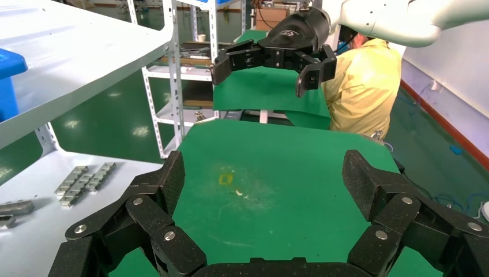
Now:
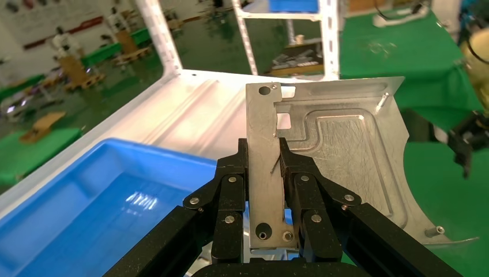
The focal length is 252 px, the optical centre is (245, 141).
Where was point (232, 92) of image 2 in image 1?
[52, 22]
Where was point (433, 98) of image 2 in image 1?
[296, 103]
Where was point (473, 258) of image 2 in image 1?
[264, 213]
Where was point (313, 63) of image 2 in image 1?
[204, 58]
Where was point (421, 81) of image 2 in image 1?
[287, 86]
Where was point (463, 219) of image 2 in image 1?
[270, 182]
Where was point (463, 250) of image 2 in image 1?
[259, 207]
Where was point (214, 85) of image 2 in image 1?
[35, 13]
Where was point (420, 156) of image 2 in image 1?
[256, 133]
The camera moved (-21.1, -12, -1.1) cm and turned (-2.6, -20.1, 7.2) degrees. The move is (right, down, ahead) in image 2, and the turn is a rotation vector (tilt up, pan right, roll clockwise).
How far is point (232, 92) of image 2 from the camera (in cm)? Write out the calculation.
Match in image 1: (52, 22)
Lens distortion: small
With the camera's turn undone = (52, 22) rotated by (2.6, 20.1, -7.2) degrees = (153, 47)
Disparity in x = 153 - 232 = -79 px
Pixels from centre = 153 - 245 = -92 px
Depth = (focal length * move right - pixels from centre * move ahead) / disparity = (252 * (-21.1) - (-92) * (-1.1)) / (-79) = (-5317.2 - 101.2) / (-79) = -5418.4 / (-79) = 68.6 cm
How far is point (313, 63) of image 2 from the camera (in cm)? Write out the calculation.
Match in image 1: (204, 58)
Lens distortion: small
With the camera's turn undone = (204, 58) rotated by (2.6, 20.1, -7.2) degrees = (282, 46)
Disparity in x = 282 - 313 = -31 px
Pixels from centre = 282 - 245 = 37 px
Depth = (focal length * move right - pixels from centre * move ahead) / disparity = (252 * (-21.1) - 37 * (-1.1)) / (-31) = (-5317.2 - (-40.7)) / (-31) = -5276.5 / (-31) = 170.2 cm
